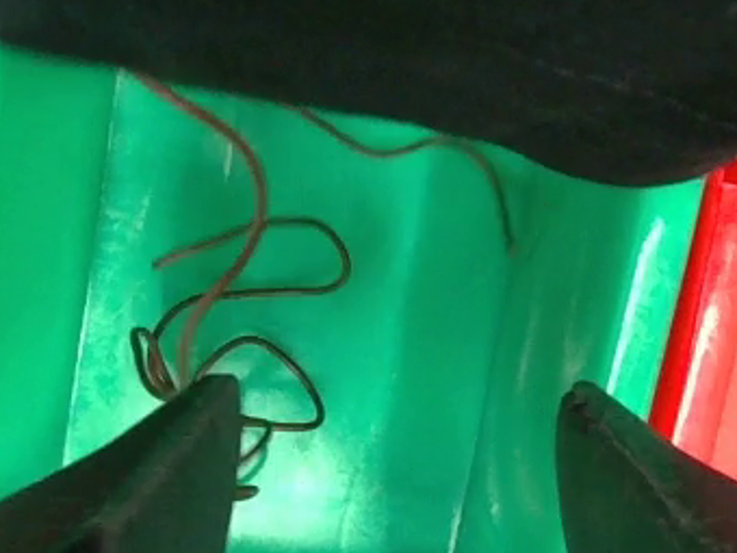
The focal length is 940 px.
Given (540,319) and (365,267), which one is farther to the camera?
(365,267)

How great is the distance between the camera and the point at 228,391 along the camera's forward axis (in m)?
0.142

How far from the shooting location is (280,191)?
8.69 inches

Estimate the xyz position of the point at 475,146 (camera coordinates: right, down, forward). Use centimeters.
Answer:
(2.5, -3.0, 21.9)

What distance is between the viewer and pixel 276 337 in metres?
0.225

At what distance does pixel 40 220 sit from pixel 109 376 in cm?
5.9

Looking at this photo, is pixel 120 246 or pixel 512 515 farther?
pixel 120 246

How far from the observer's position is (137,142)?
0.216 metres

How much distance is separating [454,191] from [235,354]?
0.213 ft

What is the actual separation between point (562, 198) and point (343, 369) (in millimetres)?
70

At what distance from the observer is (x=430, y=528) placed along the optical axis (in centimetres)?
23.3

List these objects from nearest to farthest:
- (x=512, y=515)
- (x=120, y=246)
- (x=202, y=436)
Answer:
(x=202, y=436), (x=512, y=515), (x=120, y=246)

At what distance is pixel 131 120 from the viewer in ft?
0.707

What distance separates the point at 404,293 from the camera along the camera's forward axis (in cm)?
22.5

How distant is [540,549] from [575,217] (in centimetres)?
6.3

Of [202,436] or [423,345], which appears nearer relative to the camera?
[202,436]

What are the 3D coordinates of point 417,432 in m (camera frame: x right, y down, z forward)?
(0.012, 0.038, 0.230)

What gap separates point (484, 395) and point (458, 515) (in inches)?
1.22

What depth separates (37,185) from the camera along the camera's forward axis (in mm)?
169

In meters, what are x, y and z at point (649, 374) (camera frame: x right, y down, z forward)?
(0.046, 0.016, 0.151)

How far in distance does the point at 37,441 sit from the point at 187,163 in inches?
2.72

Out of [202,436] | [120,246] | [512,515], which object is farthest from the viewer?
[120,246]

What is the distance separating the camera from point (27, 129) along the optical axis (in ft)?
0.523
